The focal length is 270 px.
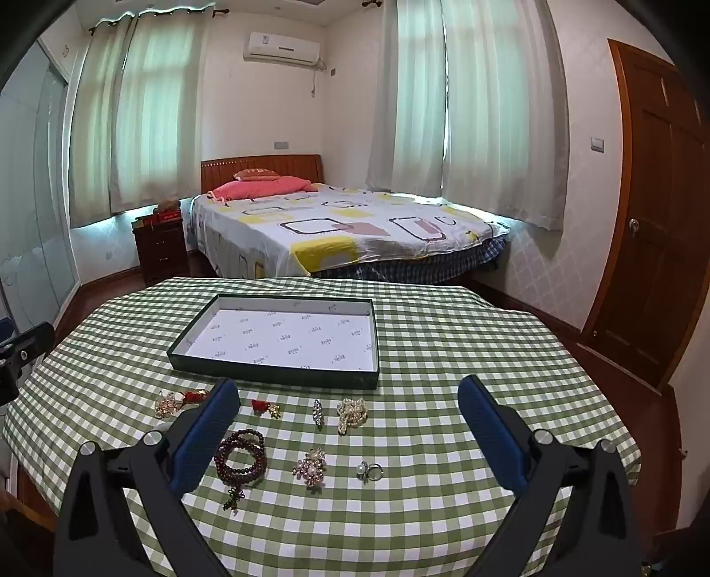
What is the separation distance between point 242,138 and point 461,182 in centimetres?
213.7

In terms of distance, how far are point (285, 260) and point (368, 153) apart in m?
2.060

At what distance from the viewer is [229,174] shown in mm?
2274

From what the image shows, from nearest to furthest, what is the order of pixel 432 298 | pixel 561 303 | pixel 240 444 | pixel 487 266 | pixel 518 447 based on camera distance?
pixel 518 447 → pixel 240 444 → pixel 432 298 → pixel 561 303 → pixel 487 266

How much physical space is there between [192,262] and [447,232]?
2172 millimetres

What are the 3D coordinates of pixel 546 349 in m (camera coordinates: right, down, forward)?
(0.416, 0.091, 0.445)

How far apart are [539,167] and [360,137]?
5.723 ft

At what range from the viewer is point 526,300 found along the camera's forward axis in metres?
1.526

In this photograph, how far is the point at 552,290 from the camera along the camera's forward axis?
135.3 centimetres

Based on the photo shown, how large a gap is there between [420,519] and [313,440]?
155 millimetres

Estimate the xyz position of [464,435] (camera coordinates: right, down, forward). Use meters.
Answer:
(0.150, 0.165, 0.293)

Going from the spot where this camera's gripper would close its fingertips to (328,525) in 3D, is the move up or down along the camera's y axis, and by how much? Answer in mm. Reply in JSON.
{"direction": "down", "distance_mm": 174}

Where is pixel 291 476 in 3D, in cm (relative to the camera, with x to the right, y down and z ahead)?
(-5.8, 18.4, 24.7)

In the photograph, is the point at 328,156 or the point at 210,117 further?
the point at 328,156

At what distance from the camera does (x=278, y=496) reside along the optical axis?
0.223 m

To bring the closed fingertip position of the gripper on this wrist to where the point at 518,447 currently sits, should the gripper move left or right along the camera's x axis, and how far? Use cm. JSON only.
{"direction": "right", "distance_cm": 5.1}

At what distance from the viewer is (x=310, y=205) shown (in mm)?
1525

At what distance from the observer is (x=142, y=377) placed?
0.349 metres

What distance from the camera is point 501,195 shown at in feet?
4.489

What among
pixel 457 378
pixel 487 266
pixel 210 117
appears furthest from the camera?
pixel 210 117

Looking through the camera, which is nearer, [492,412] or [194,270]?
[492,412]

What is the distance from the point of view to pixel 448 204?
5.815 ft

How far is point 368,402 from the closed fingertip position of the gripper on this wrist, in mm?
242

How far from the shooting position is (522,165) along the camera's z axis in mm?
1220

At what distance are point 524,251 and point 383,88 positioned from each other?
1.728m

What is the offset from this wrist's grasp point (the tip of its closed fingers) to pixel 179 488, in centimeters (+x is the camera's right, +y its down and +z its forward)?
(-4.8, 1.5, -7.6)

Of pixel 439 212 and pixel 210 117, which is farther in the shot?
pixel 210 117
